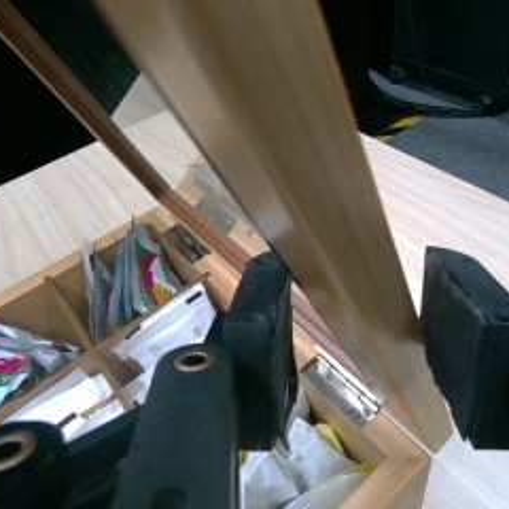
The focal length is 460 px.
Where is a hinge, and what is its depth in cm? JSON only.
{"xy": [344, 393], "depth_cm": 20.2}
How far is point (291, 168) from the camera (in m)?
0.063
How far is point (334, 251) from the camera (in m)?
0.075
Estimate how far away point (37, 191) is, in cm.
46.7
